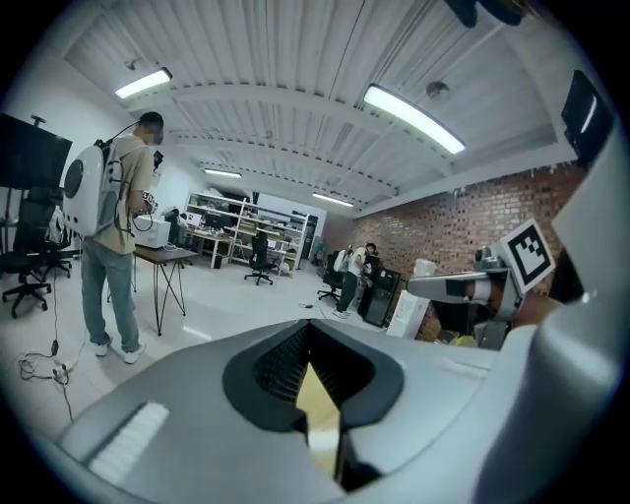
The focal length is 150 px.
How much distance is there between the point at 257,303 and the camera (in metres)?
2.276

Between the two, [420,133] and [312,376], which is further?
[420,133]

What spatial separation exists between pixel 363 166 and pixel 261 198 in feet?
11.082

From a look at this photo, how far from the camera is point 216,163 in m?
3.923

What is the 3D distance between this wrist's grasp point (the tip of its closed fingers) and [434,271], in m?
2.318

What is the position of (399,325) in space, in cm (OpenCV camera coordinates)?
(117.7, 102.4, 178.1)

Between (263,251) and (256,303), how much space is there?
1.173 meters

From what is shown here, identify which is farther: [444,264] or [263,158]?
[263,158]

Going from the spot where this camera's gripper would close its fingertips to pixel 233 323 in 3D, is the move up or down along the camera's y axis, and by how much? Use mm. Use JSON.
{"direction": "down", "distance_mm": 818}

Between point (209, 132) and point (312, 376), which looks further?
point (209, 132)

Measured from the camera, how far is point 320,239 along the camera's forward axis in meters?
4.889

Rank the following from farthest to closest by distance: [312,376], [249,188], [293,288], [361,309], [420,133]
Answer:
[249,188], [293,288], [361,309], [420,133], [312,376]

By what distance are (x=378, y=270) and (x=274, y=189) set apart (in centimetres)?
385.9

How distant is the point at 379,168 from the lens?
2.654m

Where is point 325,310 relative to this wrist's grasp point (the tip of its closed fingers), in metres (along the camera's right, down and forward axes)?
(0.198, 1.062, 2.588)

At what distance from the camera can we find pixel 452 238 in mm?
1666

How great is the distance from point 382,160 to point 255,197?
416.6 centimetres

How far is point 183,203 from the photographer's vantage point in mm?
3498

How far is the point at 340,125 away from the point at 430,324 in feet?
10.373

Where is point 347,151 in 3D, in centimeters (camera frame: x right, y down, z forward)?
(60.8, -183.4, 236.3)

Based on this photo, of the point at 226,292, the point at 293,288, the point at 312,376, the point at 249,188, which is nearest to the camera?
the point at 312,376

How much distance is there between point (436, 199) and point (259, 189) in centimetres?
467.4

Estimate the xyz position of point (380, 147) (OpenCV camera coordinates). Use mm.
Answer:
(1084, -1725, 2029)

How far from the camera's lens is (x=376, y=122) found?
1.473 m

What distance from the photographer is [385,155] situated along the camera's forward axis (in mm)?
2183

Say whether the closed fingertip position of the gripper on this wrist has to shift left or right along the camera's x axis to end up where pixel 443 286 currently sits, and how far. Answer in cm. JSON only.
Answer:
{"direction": "right", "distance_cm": 13.9}

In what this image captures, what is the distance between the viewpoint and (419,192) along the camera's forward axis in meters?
2.395
